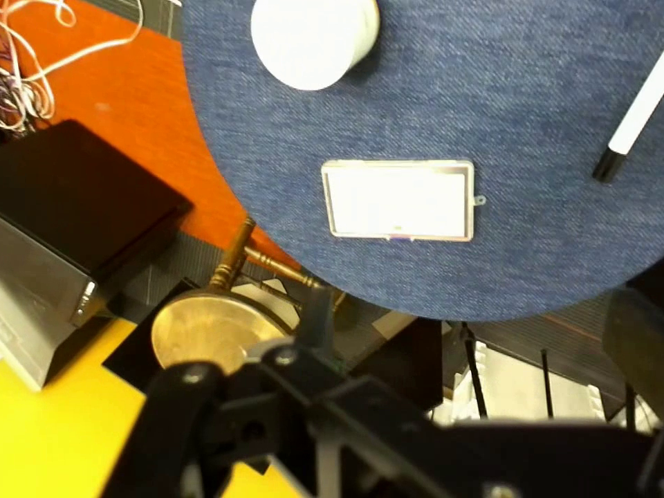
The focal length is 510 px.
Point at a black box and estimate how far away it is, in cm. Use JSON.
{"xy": [50, 209], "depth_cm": 127.9}
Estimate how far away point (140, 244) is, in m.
1.382
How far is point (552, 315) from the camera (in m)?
1.420
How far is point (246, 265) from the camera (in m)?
1.554
